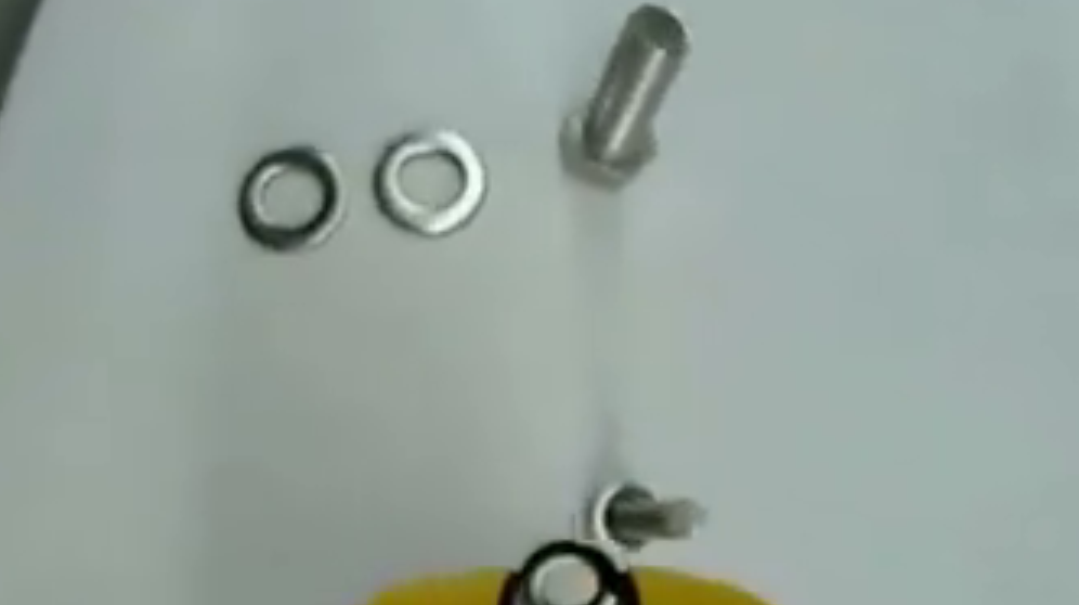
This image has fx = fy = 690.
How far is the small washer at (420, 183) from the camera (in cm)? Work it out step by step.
Real span ≈ 3.6 cm
Edges: (375, 183), (485, 183)
Apparent span = 485 - 375 = 110 px
Distance = focal length · real span / apparent span = 690 · 3.6 / 110 = 22.6 cm
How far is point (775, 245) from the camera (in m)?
0.232
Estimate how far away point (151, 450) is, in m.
0.176
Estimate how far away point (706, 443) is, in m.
0.205
